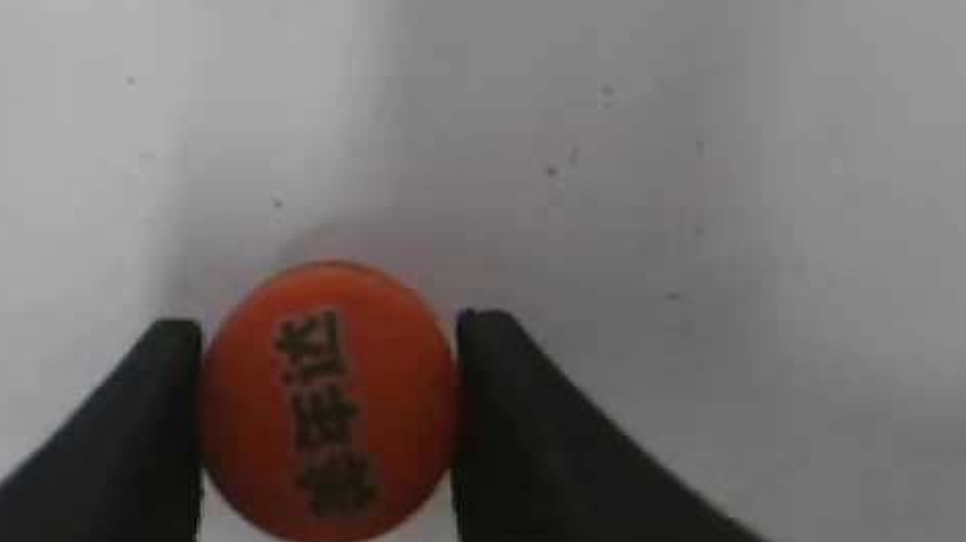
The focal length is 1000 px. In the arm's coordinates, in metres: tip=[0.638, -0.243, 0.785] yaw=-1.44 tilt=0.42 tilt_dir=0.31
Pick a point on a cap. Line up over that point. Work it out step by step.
Cap: pixel (330, 430)
Where the gripper would land: (330, 396)
Error right in the picture ≈ 0.001 m
Error up in the picture ≈ 0.001 m
Picture right, in the arm's axes = (cos(yaw), sin(yaw)) = (cos(-1.44), sin(-1.44)) = (0.130, -0.991)
Picture up, in the arm's axes = (-sin(yaw), cos(yaw)) = (0.991, 0.130)
Move = error right × picture right + error up × picture up = 0.001 × (0.130, -0.991) + 0.001 × (0.991, 0.130) = (0.001, -0.001) m
Target = tip + move = (0.638, -0.243) + (0.001, -0.001) = (0.639, -0.244) m
Distance to move = √(0.001² + (-0.001)²) = 0.001 m
Already lined up (within 0.02 m)? 0.001 < 0.02, so yes
